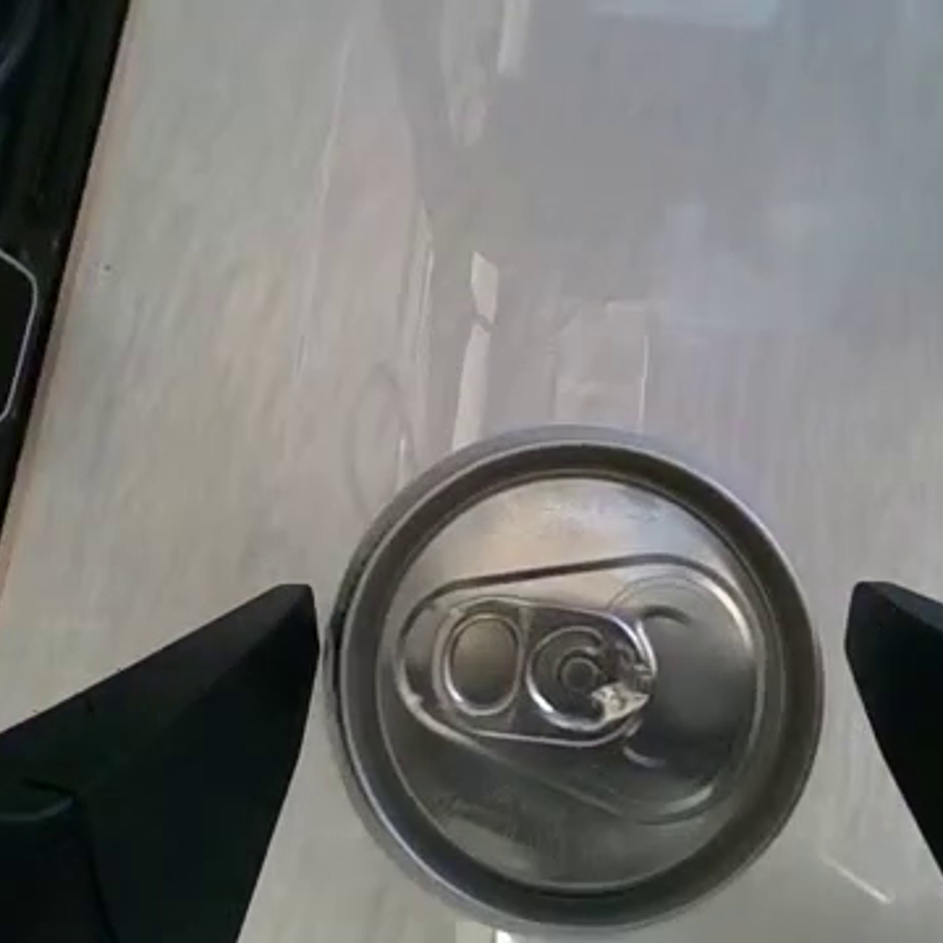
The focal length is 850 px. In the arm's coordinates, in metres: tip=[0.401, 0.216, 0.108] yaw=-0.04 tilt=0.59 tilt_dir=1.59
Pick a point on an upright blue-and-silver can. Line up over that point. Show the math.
Upright blue-and-silver can: pixel (577, 661)
Where the gripper would land: (594, 617)
Error right in the picture ≈ -0.003 m
Error up in the picture ≈ -0.005 m
Picture right, in the arm's axes = (cos(yaw), sin(yaw)) = (cos(-0.04), sin(-0.04)) = (0.999, -0.040)
Picture up, in the arm's axes = (-sin(yaw), cos(yaw)) = (0.040, 0.999)
Move = error right · picture right + error up · picture up = -0.003 · (0.999, -0.040) + (-0.005) · (0.040, 0.999) = (-0.003, -0.005) m
New position = tip + move = (0.401, 0.216) + (-0.003, -0.005) = (0.398, 0.211) m
Length of the move = √((-0.003)² + (-0.005)²) = 0.006 m
Lined up to begin with (within 0.02 m)? 0.006 < 0.02, so yes
